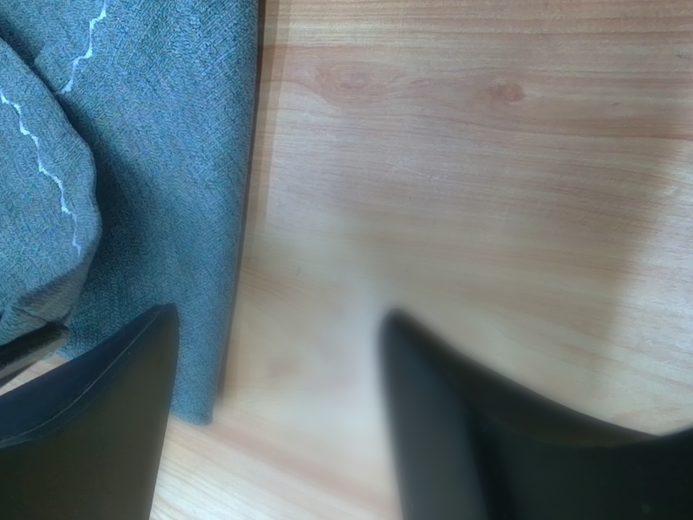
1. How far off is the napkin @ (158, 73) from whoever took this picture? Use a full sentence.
The napkin @ (158, 73) has a depth from the camera of 8 inches.
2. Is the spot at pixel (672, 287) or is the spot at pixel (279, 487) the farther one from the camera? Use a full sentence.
Between the spot at pixel (672, 287) and the spot at pixel (279, 487), the more distant from the lens is the spot at pixel (279, 487).
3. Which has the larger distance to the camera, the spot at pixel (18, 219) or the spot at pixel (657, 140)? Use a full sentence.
Between the spot at pixel (18, 219) and the spot at pixel (657, 140), the one lying at greater depth is the spot at pixel (18, 219).
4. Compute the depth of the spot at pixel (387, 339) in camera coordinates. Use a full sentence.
From where the picture was taken, the spot at pixel (387, 339) is about 5 inches away.
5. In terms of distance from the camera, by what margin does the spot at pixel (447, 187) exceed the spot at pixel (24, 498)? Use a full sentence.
Relative to the spot at pixel (24, 498), the spot at pixel (447, 187) is further back by 4 inches.
